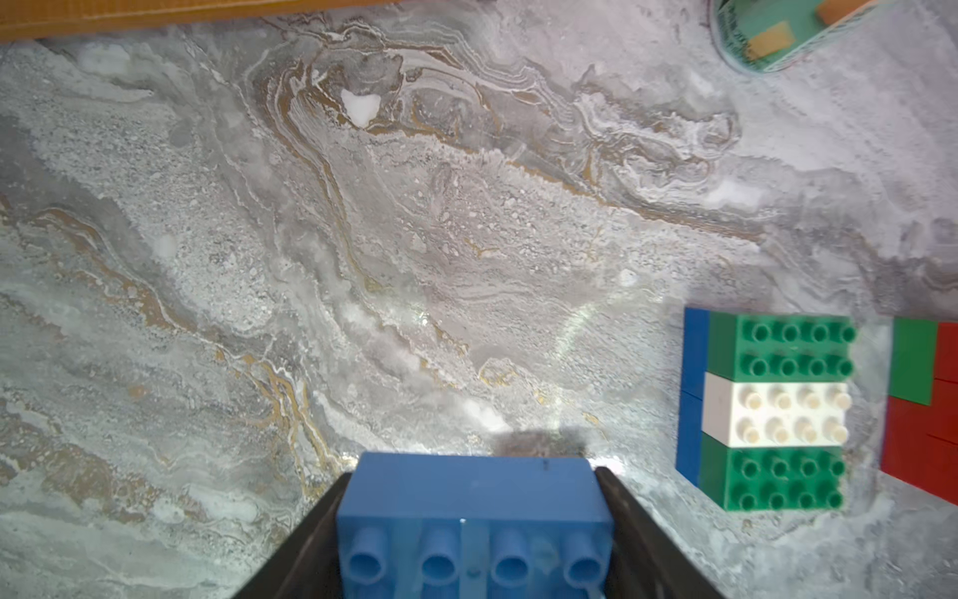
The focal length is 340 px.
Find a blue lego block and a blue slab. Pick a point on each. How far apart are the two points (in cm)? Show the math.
Blue lego block: at (457, 527), depth ≈ 7.1 cm
Blue slab: at (696, 317), depth ≈ 19.4 cm
Difference across the image ≈ 13.6 cm
Depth difference = 19.4 - 7.1 = 12.3 cm
Straight-line distance = sqrt(difference across the image^2 + depth difference^2) = sqrt(13.6^2 + 12.3^2) = 18.3 cm
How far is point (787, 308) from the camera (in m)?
0.21
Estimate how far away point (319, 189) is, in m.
0.18
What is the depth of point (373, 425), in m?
0.19
